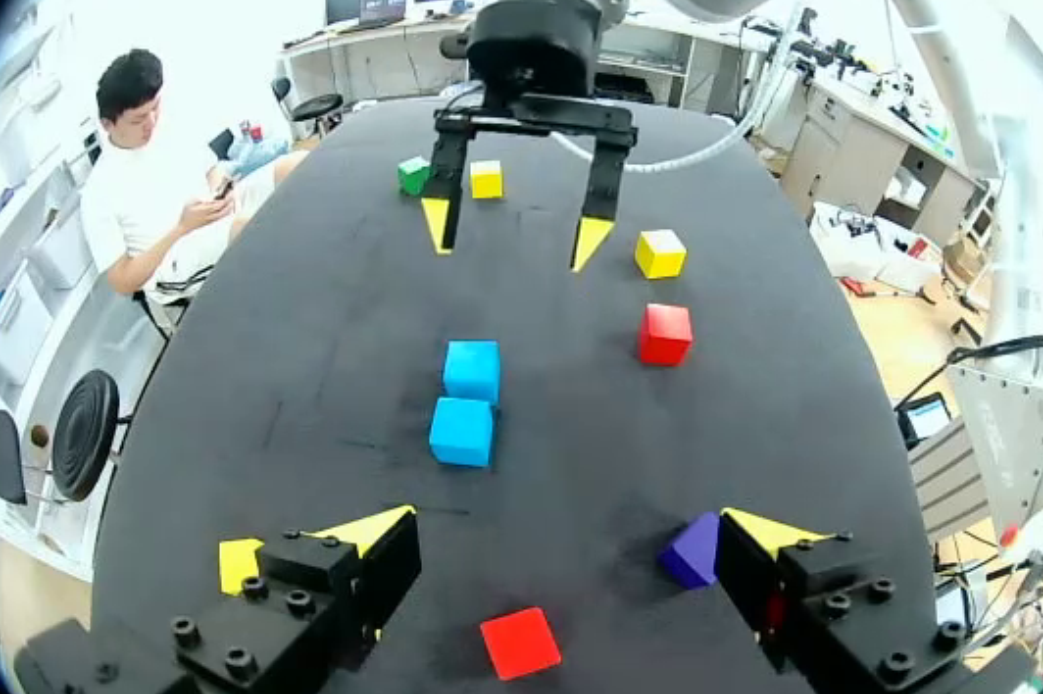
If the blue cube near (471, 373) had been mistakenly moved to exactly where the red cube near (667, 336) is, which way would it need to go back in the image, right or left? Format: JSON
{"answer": "left"}
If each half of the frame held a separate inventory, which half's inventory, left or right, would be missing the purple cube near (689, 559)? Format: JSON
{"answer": "left"}
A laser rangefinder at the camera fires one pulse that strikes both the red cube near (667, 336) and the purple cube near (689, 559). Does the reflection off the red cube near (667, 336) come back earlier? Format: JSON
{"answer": "no"}
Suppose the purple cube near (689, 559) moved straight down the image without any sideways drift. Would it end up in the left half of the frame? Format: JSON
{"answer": "no"}
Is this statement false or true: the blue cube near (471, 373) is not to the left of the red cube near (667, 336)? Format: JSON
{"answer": "false"}
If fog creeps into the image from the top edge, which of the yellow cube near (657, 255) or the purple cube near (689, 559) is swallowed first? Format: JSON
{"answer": "the yellow cube"}
